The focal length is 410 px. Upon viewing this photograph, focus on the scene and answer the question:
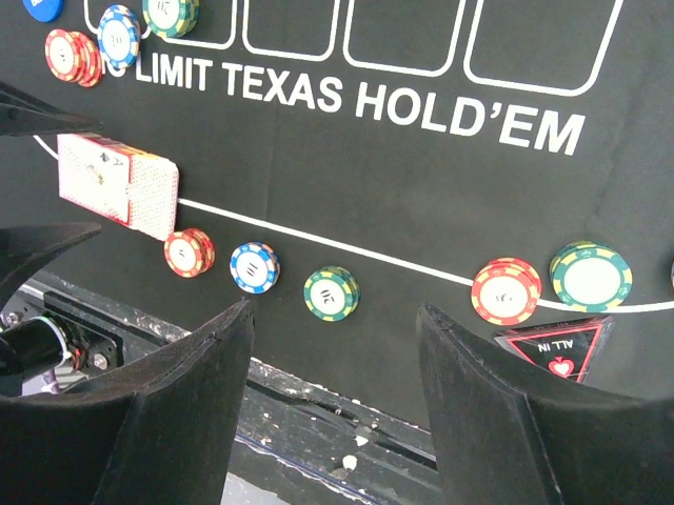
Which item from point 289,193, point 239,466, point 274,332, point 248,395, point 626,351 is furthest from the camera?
point 239,466

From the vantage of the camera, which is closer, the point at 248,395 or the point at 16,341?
the point at 248,395

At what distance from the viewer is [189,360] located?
3.56 inches

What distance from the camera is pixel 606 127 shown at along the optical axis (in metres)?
0.227

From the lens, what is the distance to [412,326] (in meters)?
0.309

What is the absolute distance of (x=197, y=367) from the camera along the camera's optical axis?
0.297ft

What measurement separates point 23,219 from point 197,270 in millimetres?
261

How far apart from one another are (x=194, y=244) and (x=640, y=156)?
0.314 metres

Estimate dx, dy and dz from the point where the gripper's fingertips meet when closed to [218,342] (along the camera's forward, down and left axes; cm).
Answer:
(-4.3, 0.2, 2.9)

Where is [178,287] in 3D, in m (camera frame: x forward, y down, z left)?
(0.393, 0.030, 0.152)

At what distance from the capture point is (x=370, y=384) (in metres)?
0.340

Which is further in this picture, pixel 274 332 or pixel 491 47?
pixel 274 332

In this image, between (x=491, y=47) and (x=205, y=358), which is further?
(x=491, y=47)

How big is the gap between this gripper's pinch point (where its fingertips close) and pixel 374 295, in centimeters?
16.8

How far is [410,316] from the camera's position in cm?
30.8

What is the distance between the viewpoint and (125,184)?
0.352m

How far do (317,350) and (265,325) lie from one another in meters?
0.052

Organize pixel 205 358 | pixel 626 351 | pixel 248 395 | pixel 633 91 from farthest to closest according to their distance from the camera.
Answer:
pixel 248 395 > pixel 626 351 > pixel 633 91 > pixel 205 358

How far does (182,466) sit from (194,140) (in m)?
0.302

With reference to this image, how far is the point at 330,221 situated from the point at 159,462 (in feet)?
0.815

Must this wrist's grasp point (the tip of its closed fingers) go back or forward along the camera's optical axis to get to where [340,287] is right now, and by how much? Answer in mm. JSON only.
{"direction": "forward", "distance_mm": 156}

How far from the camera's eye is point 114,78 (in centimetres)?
35.1

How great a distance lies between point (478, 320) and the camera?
0.946 ft

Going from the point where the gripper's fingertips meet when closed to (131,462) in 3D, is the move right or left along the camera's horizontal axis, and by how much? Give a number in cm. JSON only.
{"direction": "left", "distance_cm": 3.0}

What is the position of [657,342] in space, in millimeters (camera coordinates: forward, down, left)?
(248, 52, -195)

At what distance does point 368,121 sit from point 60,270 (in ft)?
1.286

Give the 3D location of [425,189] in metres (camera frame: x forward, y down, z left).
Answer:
(0.276, -0.045, -0.059)
